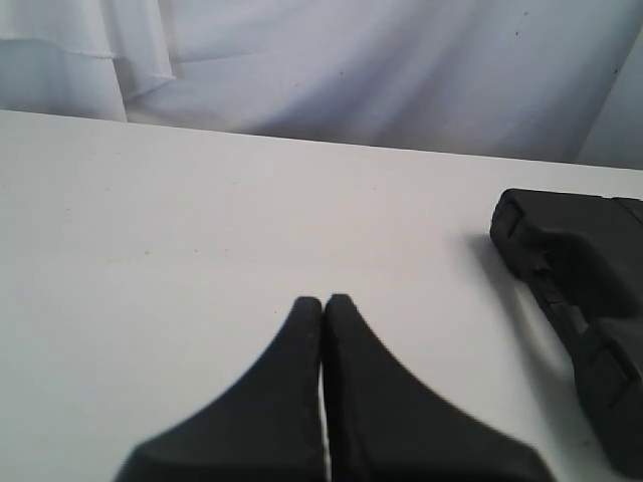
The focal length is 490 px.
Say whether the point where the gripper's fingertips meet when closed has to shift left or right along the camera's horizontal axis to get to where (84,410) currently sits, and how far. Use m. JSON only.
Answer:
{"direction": "left", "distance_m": 0.144}

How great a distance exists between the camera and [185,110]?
854 mm

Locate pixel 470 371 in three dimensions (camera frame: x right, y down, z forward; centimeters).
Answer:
(10.7, 10.8, 35.4)

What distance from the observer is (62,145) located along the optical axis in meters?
0.61

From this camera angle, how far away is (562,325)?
0.36 metres

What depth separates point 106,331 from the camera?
359mm

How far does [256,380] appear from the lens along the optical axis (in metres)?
0.08

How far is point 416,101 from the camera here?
850 millimetres

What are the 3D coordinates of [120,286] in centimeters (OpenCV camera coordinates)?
(-16.1, 5.5, 40.1)

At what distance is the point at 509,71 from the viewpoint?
82.3 centimetres

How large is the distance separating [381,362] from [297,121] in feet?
2.63

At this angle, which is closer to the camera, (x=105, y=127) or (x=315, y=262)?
(x=315, y=262)

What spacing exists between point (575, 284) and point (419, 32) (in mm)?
517

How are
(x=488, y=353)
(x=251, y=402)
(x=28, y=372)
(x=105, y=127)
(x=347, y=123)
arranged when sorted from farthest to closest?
1. (x=347, y=123)
2. (x=105, y=127)
3. (x=488, y=353)
4. (x=28, y=372)
5. (x=251, y=402)

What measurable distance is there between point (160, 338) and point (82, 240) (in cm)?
15.3

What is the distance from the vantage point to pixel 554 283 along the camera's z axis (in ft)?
1.33

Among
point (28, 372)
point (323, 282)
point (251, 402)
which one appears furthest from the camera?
point (323, 282)

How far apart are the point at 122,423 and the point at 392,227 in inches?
12.13

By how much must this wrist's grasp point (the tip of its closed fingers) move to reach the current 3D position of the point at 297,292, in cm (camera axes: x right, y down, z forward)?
(-2.0, 3.0, 29.0)

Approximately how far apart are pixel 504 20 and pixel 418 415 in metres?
0.83

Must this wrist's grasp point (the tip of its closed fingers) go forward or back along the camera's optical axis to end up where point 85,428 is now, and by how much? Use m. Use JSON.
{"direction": "forward", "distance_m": 0.174}

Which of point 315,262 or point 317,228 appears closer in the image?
point 315,262

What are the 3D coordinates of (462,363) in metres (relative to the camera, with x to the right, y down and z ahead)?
(0.103, 0.104, 0.360)

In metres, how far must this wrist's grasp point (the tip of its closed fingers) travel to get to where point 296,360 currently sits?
0.04

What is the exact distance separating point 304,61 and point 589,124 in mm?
510

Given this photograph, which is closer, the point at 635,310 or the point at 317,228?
the point at 635,310

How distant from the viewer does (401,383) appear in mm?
78
